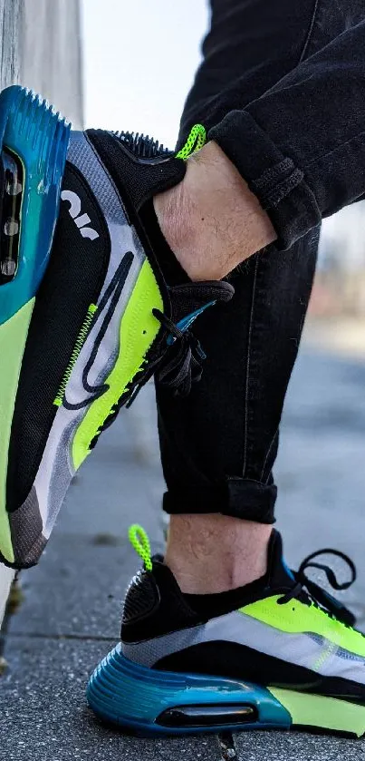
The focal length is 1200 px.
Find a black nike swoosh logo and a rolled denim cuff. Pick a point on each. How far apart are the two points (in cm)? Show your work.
Black nike swoosh logo: pixel (104, 326), depth ≈ 77.4 cm
Rolled denim cuff: pixel (268, 176), depth ≈ 75.2 cm
Gap in the image plane ≈ 14.0 cm
Depth gap = 77.4 - 75.2 = 2.2 cm
Straight-line distance = sqrt(gap in the image plane^2 + depth gap^2) = sqrt(14.0^2 + 2.2^2) = 14.2 cm
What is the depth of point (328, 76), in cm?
77.0
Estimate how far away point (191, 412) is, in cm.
89.8
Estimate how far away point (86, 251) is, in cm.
76.4
